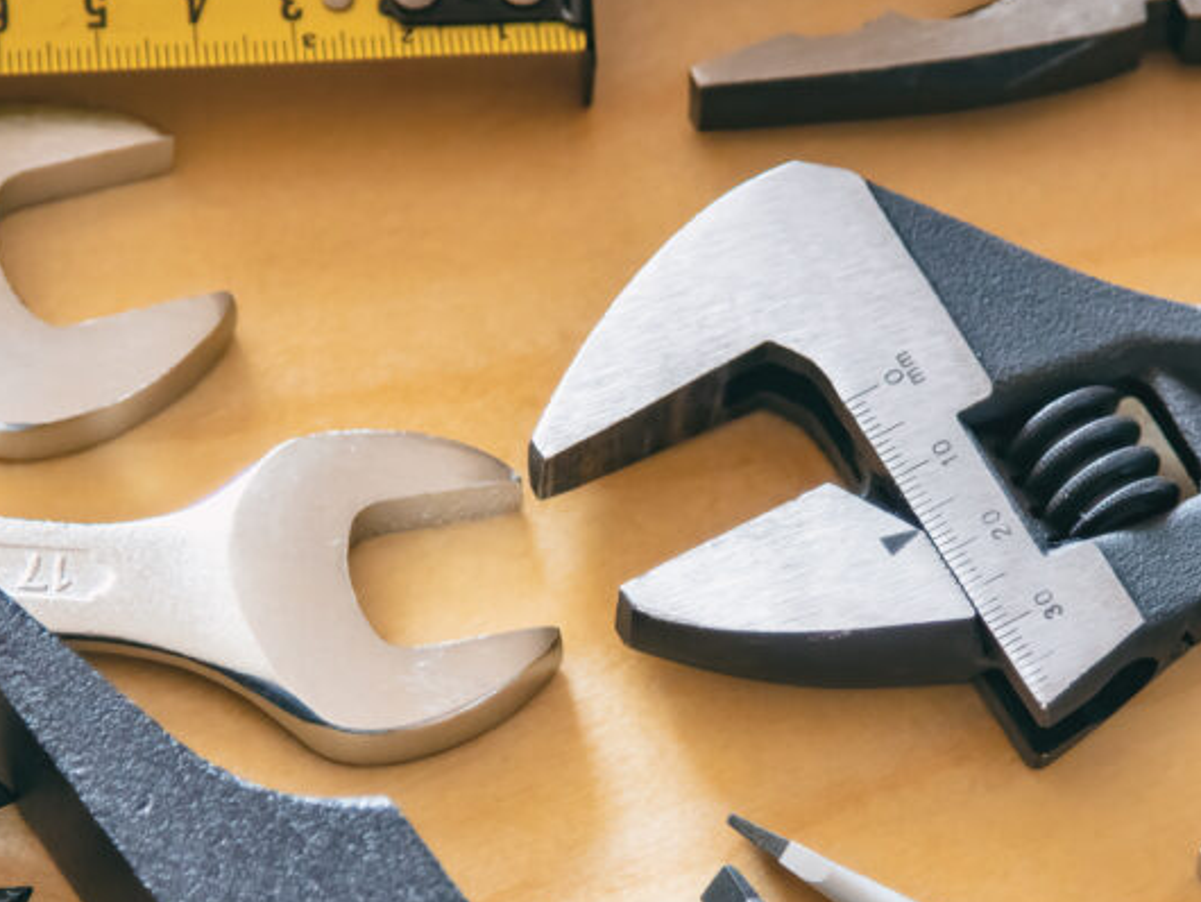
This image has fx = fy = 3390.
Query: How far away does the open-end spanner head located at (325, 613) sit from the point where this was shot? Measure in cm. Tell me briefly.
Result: 35.9 centimeters or so.
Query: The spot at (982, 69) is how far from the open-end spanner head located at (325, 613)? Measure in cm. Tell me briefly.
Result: Roughly 10.2 centimeters.
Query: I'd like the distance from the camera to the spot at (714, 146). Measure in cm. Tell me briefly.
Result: Looks like 39.6 centimeters.
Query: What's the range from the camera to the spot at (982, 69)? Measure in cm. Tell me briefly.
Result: Around 39.4 centimeters.
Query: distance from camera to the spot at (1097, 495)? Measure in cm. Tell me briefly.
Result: Close to 36.7 centimeters.
